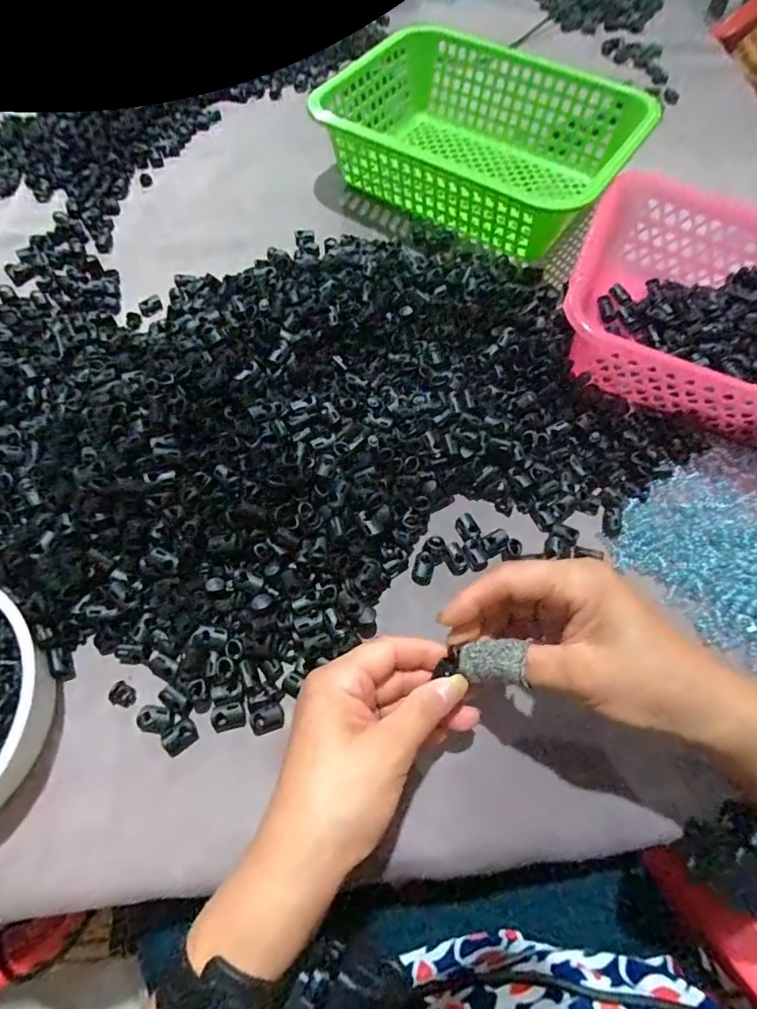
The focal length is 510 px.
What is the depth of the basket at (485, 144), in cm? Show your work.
Opposite edges: (332, 77), (604, 190)
True size ≈ 30.6 cm
Size in pixels = sqrt((604 - 332)^2 + (190 - 77)^2) = 295 px
Depth = focal length * true size / size in pixels = 510 * 30.6 / 295 = 52.9 cm
